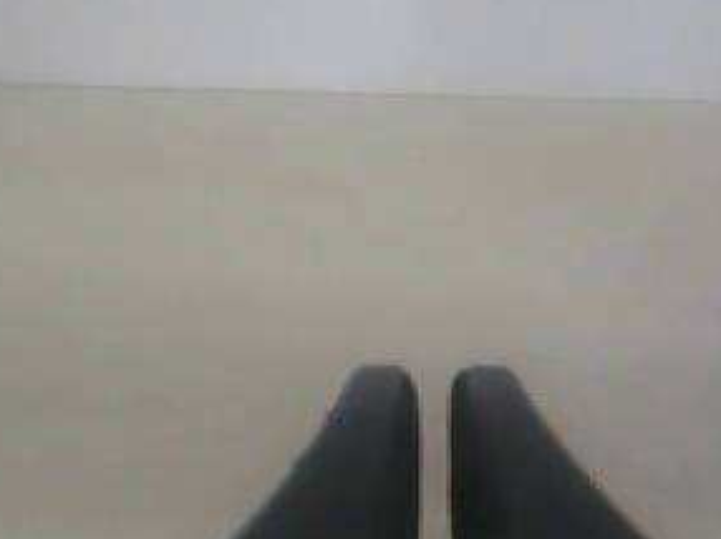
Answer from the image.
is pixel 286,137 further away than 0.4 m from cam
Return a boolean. true
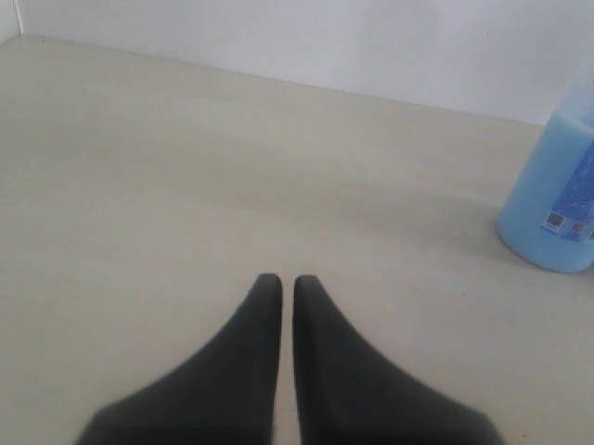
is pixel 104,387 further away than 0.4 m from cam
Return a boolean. false
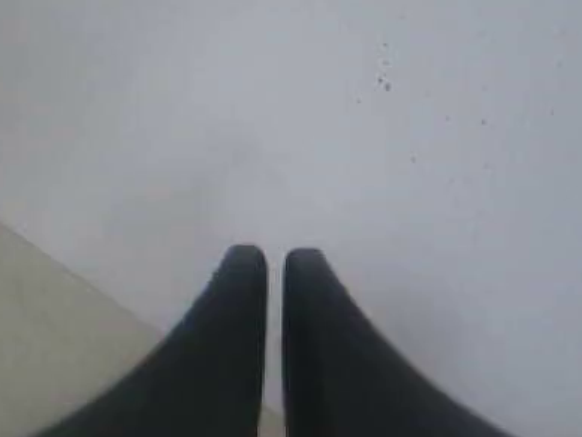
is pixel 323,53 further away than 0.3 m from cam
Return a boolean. true
